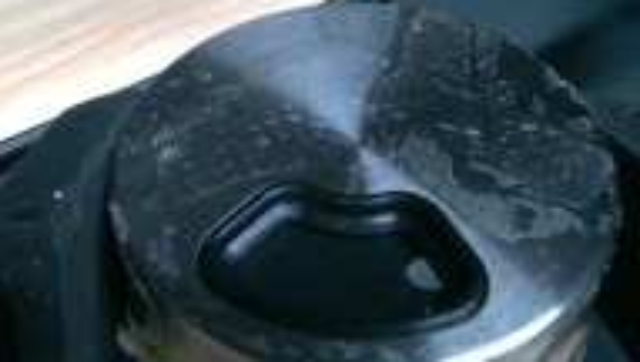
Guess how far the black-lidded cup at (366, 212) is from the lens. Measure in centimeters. 7.3 cm
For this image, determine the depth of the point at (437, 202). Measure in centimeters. 7.3 cm
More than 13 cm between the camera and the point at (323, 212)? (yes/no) no
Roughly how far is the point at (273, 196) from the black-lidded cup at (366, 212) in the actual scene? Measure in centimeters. 0.9 cm
